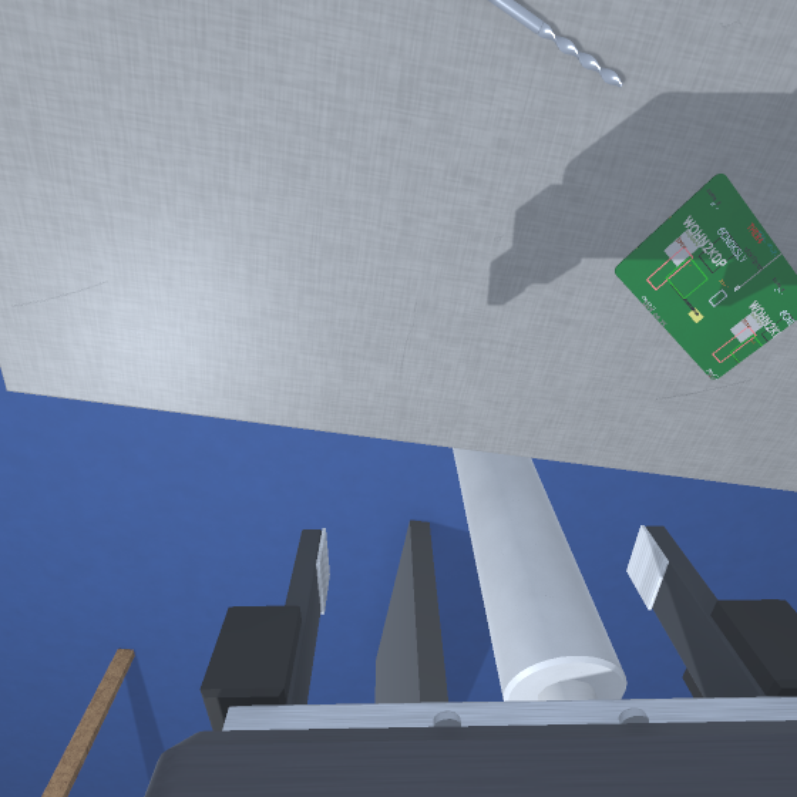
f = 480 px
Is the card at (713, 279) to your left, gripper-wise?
No

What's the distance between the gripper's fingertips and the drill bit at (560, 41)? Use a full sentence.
The drill bit at (560, 41) sits 17.7 cm from the gripper's fingertips.

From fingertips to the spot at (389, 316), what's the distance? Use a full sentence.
The separation between the fingertips and the spot at (389, 316) measures 11.9 cm.

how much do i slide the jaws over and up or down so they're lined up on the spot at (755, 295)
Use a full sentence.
The horizontal and vertical correction to target the spot at (755, 295) is 14.2 cm to the right and 4.6 cm up.

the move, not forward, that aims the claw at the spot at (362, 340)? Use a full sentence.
In the wrist camera view, aligning the jaws with the spot at (362, 340) takes a move of 4.0 cm to the left and 2.5 cm up.

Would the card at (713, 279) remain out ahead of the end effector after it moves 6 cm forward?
Yes

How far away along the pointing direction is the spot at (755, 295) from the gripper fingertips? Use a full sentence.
The approach depth from the fingertips to the spot at (755, 295) is about 10.9 cm.

